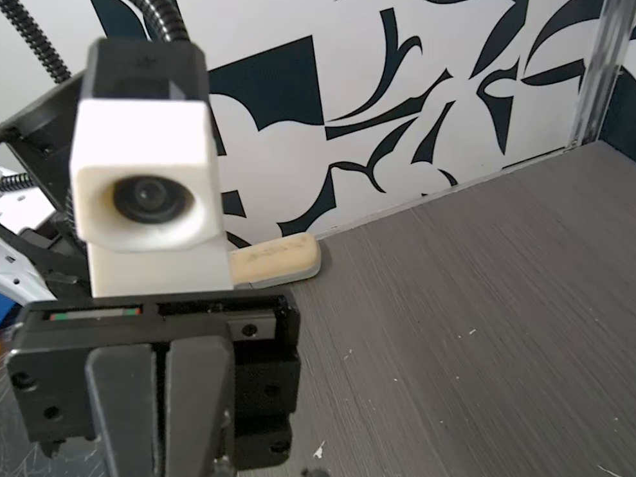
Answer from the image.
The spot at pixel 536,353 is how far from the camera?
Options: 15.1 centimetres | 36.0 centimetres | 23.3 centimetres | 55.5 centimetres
55.5 centimetres
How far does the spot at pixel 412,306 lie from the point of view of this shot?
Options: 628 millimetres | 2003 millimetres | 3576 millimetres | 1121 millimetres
628 millimetres
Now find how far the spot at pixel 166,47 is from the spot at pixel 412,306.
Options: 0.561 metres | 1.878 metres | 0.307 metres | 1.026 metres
0.561 metres
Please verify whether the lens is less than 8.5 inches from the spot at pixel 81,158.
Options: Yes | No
Yes
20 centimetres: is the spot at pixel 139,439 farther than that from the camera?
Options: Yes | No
No
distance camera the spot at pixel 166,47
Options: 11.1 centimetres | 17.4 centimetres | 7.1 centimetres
11.1 centimetres
